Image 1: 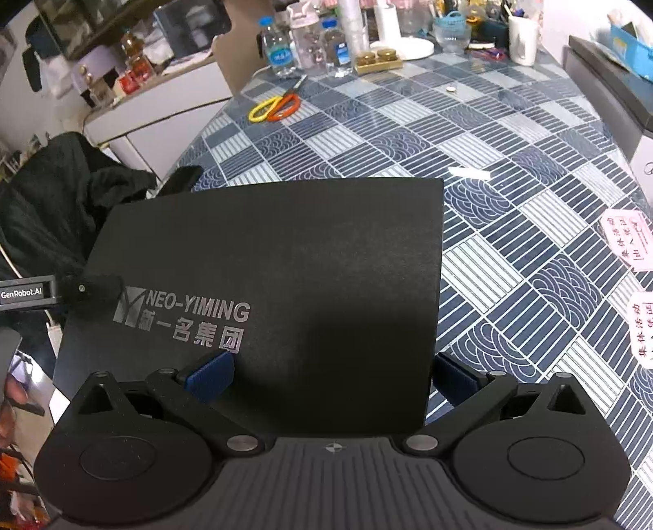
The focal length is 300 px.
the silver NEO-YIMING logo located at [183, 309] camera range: 15.8cm
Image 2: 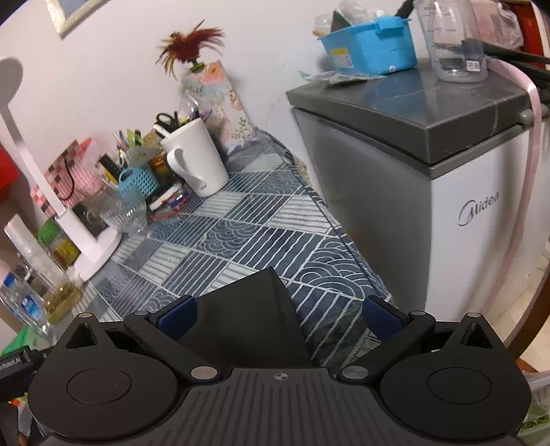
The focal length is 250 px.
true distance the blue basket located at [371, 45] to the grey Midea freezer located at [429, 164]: 32.0cm
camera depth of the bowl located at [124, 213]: 45.7cm
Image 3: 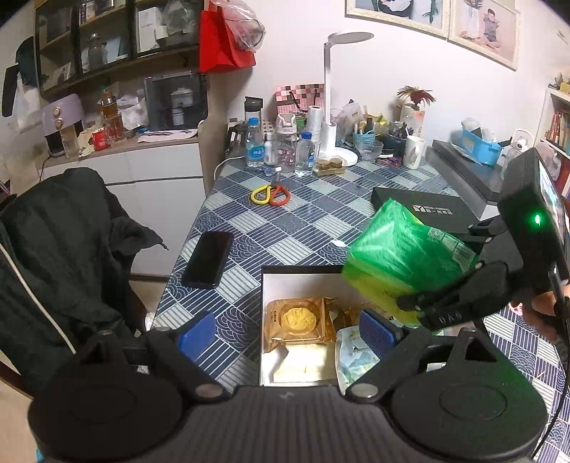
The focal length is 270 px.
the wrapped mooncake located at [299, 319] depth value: 35.7cm
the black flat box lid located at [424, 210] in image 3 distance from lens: 64.7cm
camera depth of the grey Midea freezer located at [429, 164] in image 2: 22.9cm
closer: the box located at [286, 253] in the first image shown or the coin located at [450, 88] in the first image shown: The box
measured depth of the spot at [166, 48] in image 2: 42.2cm
